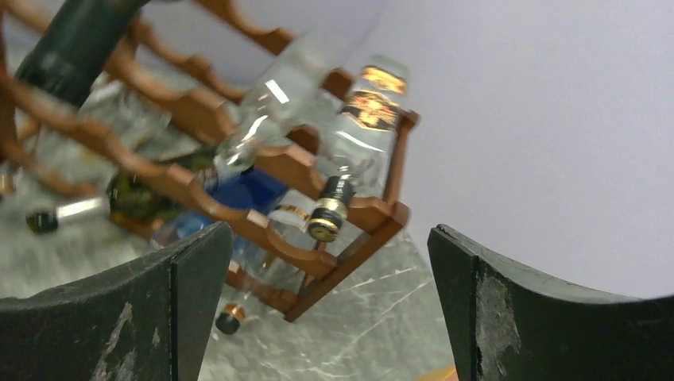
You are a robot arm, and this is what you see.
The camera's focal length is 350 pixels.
> How far off is the surface at [82, 332] from the surface at [456, 148]?
around 26.6 in
> Please report the distance between the lens and the surface at [583, 40].
around 20.1 in
> distance the surface at [122, 239] and the surface at [403, 256]
around 19.4 in
> How far is the surface at [1, 240] away from the surface at [583, 40]?
around 31.8 in
> Tell me how far into the scene the surface at [123, 100] sits, measured from the camera.
around 20.5 in
> For this image, is the camera closer to the surface at [82, 332] or not, when compared with the surface at [122, 239]?
yes
> Depth reading at the surface at [1, 240]?
around 15.1 in
> how far away is the surface at [456, 148] from the camera in this shot
around 26.6 in
